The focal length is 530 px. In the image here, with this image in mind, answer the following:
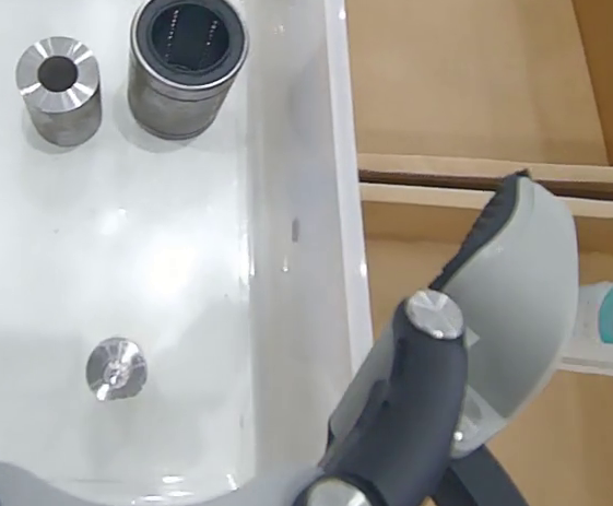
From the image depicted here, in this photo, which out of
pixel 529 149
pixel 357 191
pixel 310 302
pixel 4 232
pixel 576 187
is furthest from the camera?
pixel 529 149

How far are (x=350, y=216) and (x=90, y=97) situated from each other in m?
0.124

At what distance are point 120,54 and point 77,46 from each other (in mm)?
59

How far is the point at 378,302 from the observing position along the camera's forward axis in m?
0.296

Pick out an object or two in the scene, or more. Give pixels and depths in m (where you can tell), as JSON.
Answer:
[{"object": "steel sleeve", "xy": [187, 39], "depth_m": 0.231}, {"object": "shiny disc", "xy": [115, 364], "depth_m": 0.207}, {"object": "smaller cylinder", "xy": [60, 85], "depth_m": 0.218}, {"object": "clear plastic tray", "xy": [340, 39]}]

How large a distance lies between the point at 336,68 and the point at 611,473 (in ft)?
0.871

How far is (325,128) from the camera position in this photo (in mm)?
205

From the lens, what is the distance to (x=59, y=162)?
0.252 m

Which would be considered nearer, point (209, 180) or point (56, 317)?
point (56, 317)

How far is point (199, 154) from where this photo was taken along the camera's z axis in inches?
10.90

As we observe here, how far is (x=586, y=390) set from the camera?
1.078 feet

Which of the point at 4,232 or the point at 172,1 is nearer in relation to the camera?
the point at 172,1

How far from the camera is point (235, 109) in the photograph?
285mm

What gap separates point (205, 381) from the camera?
26.6cm

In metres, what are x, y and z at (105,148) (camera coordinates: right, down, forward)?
(-0.106, -0.053, 0.261)

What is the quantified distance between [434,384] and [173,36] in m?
0.199

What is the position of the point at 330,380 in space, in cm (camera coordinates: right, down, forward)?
(0.7, 4.6, 20.4)

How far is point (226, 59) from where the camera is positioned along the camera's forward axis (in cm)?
21.4
